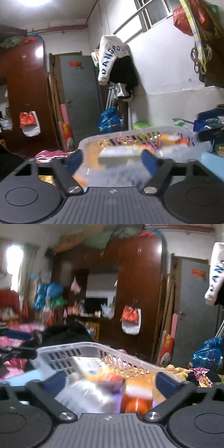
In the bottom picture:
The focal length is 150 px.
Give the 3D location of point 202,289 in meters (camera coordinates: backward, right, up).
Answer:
(-2.109, 1.556, 0.811)

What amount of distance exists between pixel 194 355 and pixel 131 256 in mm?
1949

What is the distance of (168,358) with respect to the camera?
95.97 inches

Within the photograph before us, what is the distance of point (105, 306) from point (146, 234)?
1.610 metres

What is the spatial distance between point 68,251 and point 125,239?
145.2 centimetres

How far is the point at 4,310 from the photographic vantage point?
228.1cm

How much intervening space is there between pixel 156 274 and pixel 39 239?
310.2 cm

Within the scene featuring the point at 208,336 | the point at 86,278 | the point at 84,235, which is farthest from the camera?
the point at 86,278

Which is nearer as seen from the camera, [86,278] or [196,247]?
[196,247]

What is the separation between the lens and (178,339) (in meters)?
2.414

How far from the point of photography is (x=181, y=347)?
239.5 cm

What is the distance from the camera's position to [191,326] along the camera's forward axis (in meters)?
2.284

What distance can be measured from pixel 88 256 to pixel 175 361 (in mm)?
2667

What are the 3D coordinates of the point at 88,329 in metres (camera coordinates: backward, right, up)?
(-2.802, -0.457, 0.133)

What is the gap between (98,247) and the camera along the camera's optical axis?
2.580 meters

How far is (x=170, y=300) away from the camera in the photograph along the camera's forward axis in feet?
8.057

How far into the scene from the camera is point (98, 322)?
281.7 cm

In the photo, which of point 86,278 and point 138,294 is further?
point 86,278

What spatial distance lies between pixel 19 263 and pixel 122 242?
240.5 cm

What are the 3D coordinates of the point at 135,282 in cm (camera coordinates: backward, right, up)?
(-236.2, 40.0, 91.6)

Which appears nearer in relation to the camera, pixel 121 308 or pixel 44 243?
pixel 121 308

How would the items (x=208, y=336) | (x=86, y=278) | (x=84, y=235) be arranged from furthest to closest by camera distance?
(x=86, y=278), (x=84, y=235), (x=208, y=336)

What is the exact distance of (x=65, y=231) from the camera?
320.6cm
